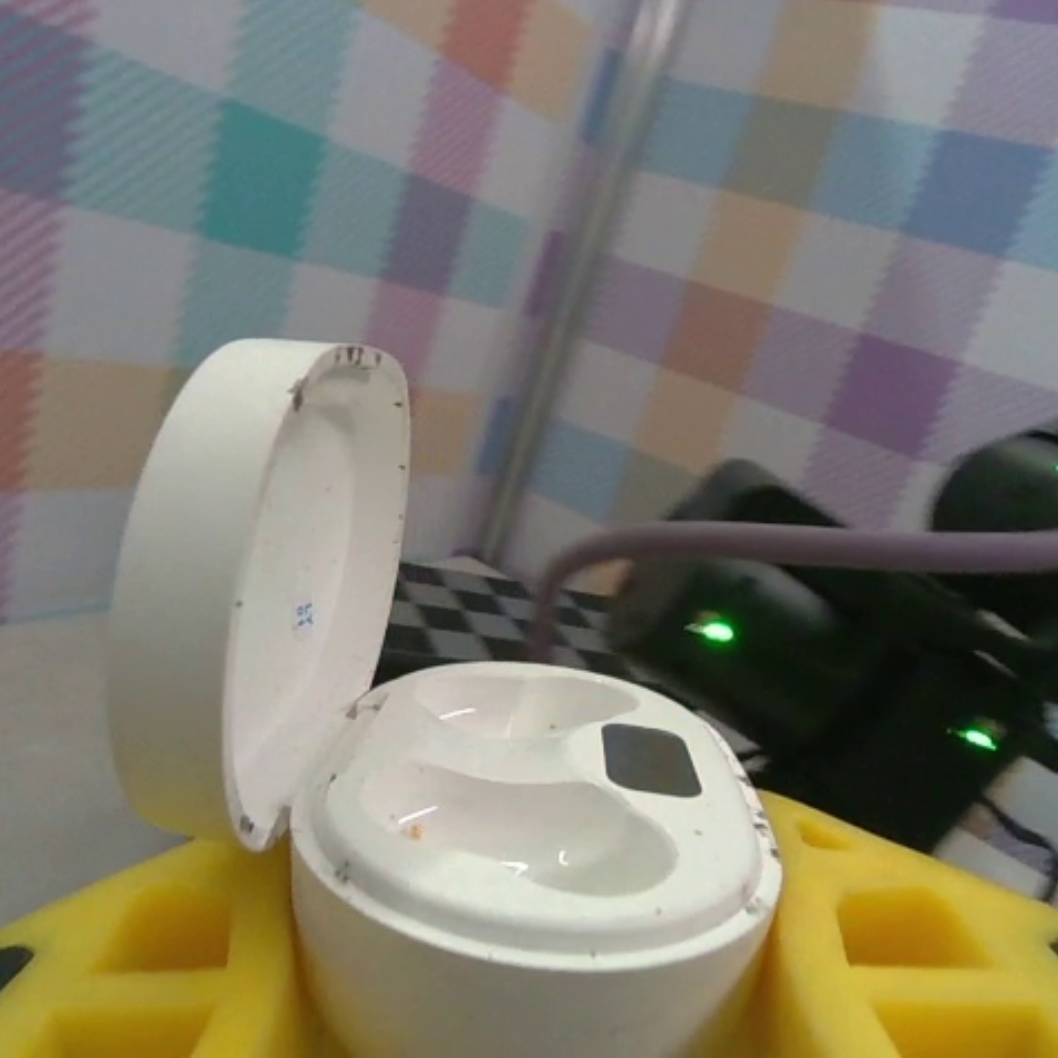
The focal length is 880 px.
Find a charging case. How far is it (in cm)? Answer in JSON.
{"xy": [533, 847], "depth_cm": 6.3}
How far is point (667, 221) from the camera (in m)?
0.868
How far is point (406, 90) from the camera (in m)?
0.661
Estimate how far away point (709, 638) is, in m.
0.235
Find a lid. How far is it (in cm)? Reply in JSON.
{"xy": [232, 591], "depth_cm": 5.7}
